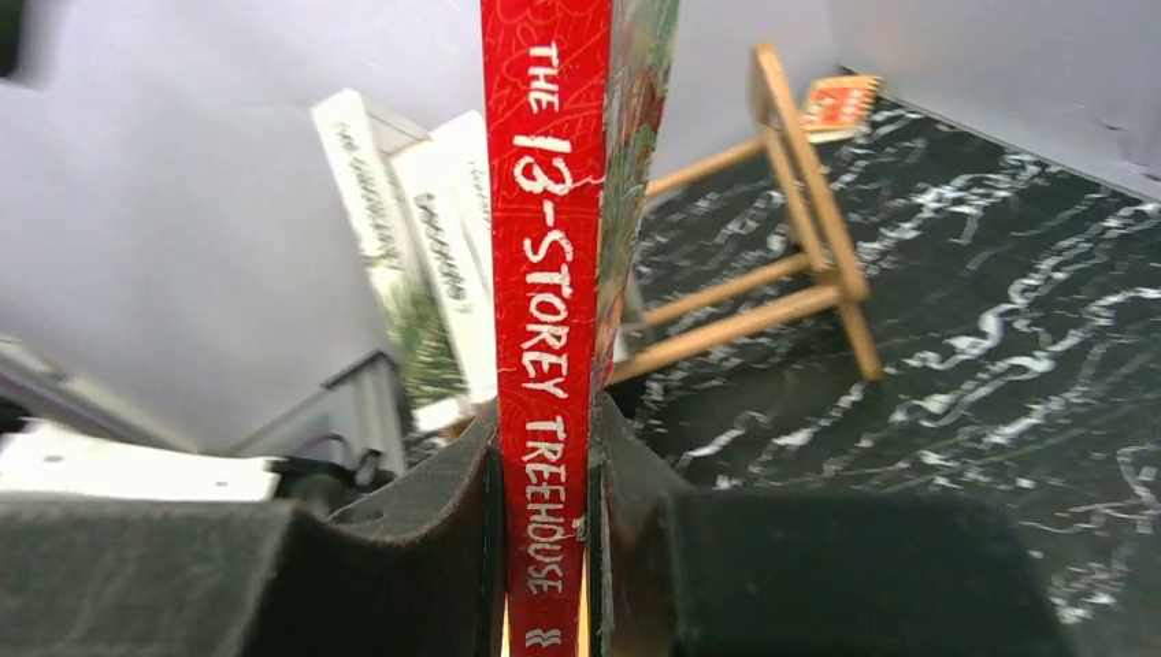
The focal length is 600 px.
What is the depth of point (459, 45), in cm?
63.1
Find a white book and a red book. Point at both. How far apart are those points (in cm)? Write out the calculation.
White book: pixel (420, 163), depth ≈ 46.2 cm
Red book: pixel (578, 54), depth ≈ 7.1 cm
Gap across the image ≈ 16.0 cm
Depth gap = 46.2 - 7.1 = 39.1 cm
Straight-line distance = √(gap across the image² + depth gap²) = √(16.0² + 39.1²) = 42.2 cm
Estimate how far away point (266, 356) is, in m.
0.758
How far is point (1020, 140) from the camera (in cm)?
58.6
